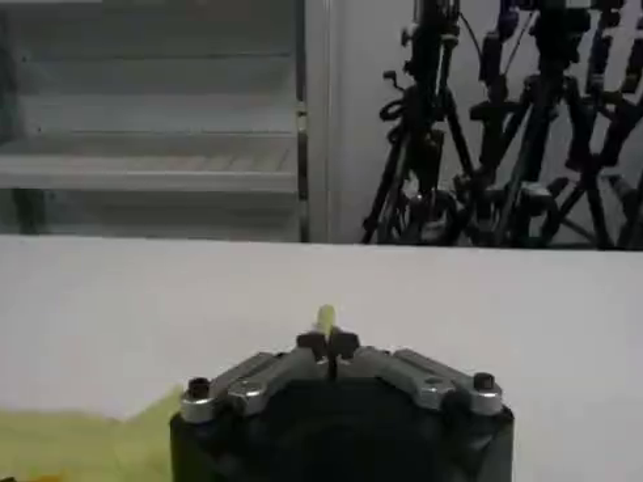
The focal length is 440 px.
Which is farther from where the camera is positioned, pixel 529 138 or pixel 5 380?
pixel 529 138

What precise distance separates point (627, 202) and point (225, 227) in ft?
3.557

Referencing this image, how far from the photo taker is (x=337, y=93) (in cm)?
131.0

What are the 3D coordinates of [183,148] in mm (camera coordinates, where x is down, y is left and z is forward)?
(-233, 349, 1099)

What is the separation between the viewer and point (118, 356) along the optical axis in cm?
29.9

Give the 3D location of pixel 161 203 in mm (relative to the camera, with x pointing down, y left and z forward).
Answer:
(-114, 490, 1323)

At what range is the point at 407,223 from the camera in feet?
3.256

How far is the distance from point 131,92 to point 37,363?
1111 mm

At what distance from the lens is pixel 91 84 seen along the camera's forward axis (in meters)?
1.223

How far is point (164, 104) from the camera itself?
122.6 cm

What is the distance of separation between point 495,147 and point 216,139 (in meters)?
0.703

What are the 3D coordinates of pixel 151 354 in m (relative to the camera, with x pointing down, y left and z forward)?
(0.080, 0.120, 0.301)

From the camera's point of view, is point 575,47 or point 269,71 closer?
point 575,47

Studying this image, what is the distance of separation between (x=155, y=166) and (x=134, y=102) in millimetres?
380

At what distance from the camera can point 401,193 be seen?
98.6 cm

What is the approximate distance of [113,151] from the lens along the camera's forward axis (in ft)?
3.556

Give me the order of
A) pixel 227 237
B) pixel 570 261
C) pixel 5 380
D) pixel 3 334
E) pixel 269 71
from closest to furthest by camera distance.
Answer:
pixel 5 380 < pixel 3 334 < pixel 570 261 < pixel 269 71 < pixel 227 237

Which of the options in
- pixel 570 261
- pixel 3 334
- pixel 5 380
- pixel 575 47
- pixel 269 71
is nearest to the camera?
pixel 5 380

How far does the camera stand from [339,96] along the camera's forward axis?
131.4 centimetres

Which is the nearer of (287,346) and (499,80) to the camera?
(287,346)

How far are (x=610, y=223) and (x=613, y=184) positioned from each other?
194 mm

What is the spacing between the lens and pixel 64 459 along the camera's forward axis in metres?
0.224

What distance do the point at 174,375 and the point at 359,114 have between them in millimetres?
1165
